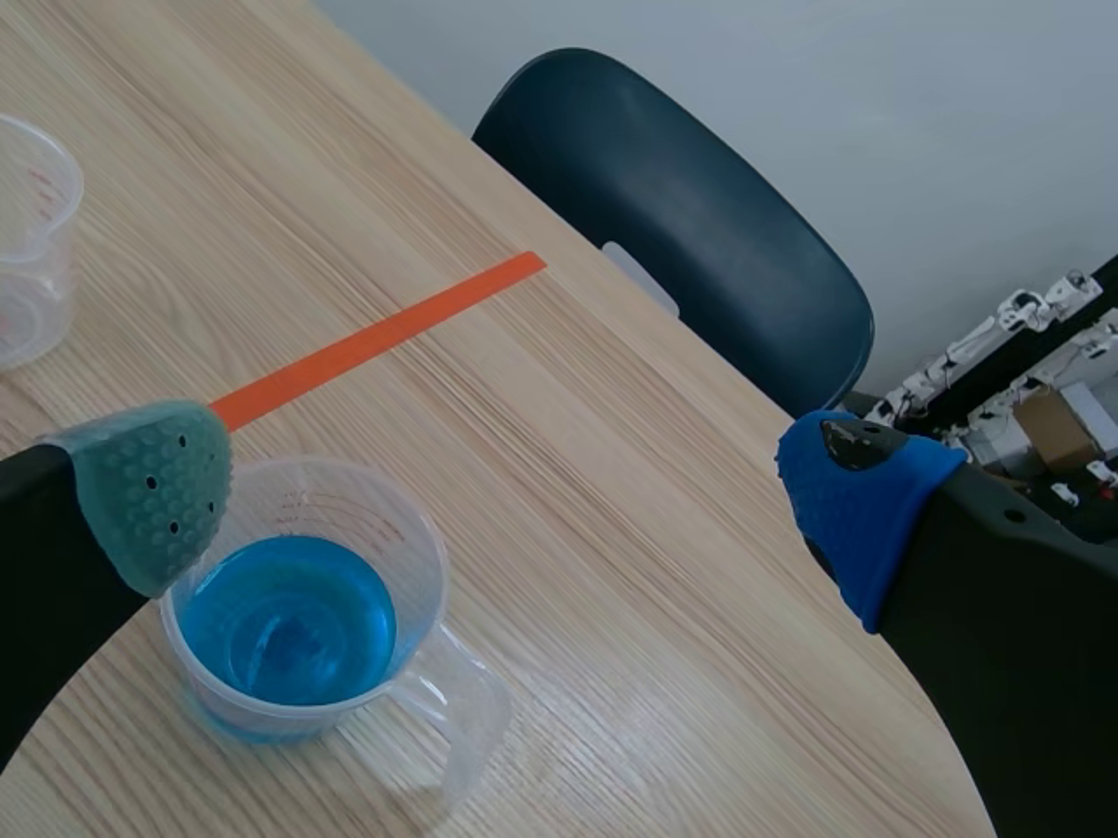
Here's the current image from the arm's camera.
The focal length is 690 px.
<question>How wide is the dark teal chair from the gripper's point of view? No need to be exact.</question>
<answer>13 cm</answer>
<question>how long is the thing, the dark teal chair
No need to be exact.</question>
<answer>42 cm</answer>
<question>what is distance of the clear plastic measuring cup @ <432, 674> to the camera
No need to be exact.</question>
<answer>31 cm</answer>
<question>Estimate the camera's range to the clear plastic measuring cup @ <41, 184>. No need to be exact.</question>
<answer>30 cm</answer>
